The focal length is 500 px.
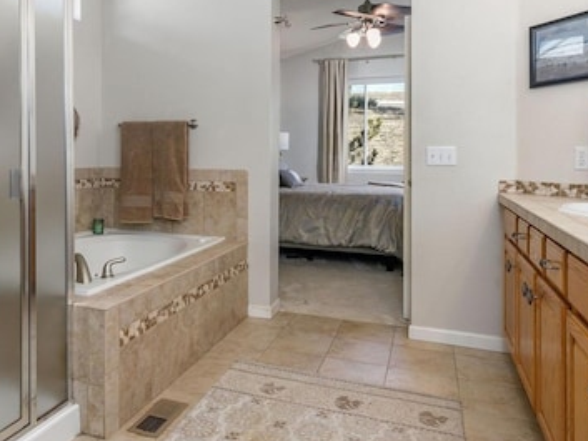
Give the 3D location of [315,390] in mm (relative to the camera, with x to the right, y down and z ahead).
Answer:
(77, 767, 2410)

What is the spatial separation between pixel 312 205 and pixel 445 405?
264 centimetres

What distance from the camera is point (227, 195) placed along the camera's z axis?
3341mm

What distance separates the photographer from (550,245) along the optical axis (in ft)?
5.89

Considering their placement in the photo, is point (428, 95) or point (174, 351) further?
point (428, 95)

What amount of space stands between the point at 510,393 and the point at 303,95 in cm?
592

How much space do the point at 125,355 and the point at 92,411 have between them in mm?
234

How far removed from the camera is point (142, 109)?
11.2 ft

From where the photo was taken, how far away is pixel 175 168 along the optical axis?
333 centimetres

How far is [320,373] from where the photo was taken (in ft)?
8.50

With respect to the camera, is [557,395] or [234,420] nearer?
[557,395]

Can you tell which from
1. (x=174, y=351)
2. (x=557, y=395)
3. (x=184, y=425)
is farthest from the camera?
(x=174, y=351)

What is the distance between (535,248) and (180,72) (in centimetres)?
239

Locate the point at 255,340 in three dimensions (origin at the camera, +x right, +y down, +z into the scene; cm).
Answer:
(-24, 69, 298)

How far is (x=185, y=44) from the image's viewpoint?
329 cm

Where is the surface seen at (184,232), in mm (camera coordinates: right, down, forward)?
(-784, 79, 3437)

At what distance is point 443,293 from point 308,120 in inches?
199

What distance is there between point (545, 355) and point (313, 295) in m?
2.16

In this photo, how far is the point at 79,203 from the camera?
130 inches

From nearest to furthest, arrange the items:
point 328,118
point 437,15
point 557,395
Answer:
1. point 557,395
2. point 437,15
3. point 328,118

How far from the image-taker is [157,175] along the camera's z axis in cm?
337

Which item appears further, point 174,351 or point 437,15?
point 437,15

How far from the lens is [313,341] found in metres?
3.01
